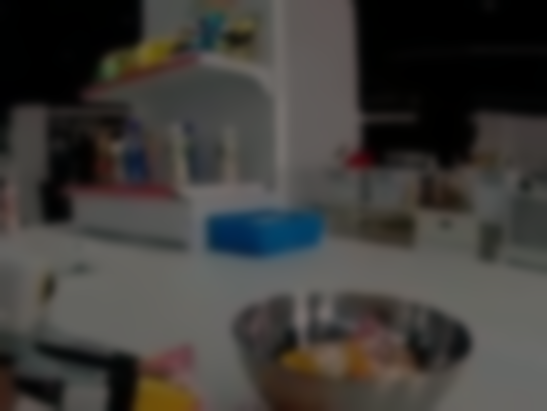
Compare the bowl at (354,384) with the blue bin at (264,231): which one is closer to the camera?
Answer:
the bowl
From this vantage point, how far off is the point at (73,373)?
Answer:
259 millimeters
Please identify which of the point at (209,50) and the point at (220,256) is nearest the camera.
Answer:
the point at (220,256)
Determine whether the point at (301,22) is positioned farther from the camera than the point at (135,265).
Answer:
yes
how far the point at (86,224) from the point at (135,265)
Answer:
690 millimeters
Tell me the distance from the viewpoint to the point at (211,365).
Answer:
473 millimeters
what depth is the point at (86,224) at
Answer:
1564 millimeters
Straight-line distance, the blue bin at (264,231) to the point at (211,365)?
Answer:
634 millimeters
